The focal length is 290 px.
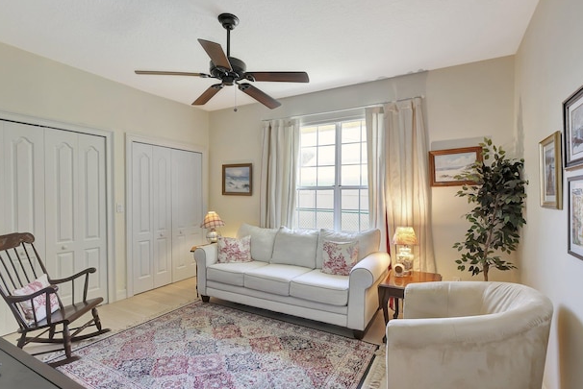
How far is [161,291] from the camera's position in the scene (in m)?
4.05

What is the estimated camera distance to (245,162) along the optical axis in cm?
459

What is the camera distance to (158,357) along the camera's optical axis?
7.89ft

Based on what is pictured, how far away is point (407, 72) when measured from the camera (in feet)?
10.8

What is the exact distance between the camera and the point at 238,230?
428cm

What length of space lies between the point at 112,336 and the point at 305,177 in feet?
9.27

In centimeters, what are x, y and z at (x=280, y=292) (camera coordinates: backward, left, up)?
(-300, 11, -101)

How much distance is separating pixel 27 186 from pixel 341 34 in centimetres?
338

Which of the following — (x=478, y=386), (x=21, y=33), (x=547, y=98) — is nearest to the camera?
(x=478, y=386)

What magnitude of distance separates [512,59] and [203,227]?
163 inches

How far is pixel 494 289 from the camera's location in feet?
5.86

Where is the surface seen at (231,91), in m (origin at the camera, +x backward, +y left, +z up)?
(-3.96, 0.82, 1.40)

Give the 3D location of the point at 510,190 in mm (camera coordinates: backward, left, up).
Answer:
(-2490, -1896, 33)

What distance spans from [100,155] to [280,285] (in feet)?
8.78

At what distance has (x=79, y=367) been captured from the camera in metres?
2.26

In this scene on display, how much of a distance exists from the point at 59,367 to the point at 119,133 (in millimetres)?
2609

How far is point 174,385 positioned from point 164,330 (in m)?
0.90

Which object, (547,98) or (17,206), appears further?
(17,206)

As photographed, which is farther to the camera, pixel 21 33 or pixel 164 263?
pixel 164 263

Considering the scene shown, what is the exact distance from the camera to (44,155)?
308 cm

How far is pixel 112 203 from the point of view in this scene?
144 inches

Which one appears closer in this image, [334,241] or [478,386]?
[478,386]

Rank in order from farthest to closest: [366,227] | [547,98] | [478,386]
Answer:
[366,227], [547,98], [478,386]
